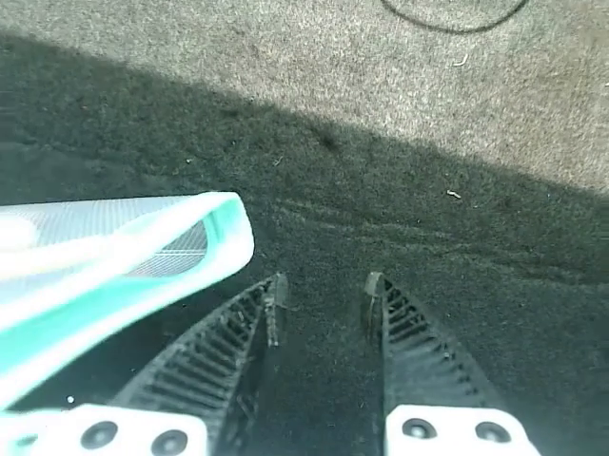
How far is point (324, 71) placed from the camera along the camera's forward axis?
0.783 feet

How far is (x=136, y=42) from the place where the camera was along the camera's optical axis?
24.5 centimetres

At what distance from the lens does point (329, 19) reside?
0.241 m

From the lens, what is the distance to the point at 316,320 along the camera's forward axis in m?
0.222

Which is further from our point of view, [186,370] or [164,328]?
[164,328]

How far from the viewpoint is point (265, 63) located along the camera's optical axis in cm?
24.1

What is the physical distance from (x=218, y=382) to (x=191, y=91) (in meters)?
0.186

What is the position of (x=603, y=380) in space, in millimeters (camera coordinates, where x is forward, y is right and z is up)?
(209, 148, -78)

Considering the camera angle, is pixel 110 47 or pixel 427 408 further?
pixel 110 47

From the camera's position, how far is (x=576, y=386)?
0.690 ft

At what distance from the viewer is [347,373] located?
219mm

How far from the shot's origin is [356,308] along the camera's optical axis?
222mm

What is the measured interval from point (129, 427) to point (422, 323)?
0.071 meters

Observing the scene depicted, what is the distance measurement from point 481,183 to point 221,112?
0.471 ft

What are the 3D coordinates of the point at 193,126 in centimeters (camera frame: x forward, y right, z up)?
(23.7, -5.8, 5.2)

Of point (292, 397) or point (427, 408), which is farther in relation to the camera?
point (292, 397)

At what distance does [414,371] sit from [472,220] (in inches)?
5.83

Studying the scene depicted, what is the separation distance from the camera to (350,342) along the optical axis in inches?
8.67

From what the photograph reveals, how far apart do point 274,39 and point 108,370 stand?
194 mm

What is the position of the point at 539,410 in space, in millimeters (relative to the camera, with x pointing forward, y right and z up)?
(210, 116, -92)

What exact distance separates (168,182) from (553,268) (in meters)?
0.202
